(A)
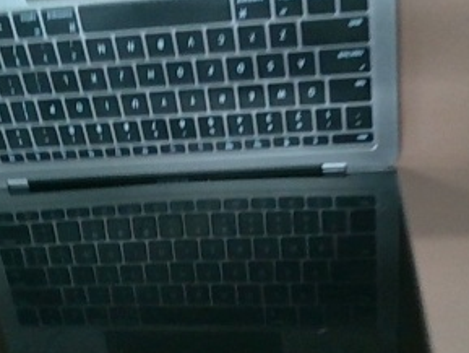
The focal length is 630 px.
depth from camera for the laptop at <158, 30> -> 387 millimetres
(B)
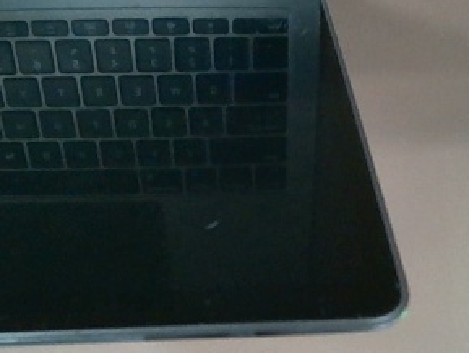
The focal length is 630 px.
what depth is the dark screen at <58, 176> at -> 175 millimetres
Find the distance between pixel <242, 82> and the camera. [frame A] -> 394 millimetres
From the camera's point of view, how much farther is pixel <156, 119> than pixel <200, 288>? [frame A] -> 110 millimetres
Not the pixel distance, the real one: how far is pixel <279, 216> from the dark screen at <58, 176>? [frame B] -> 63 millimetres
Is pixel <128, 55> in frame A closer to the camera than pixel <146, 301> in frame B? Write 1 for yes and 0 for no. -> 0
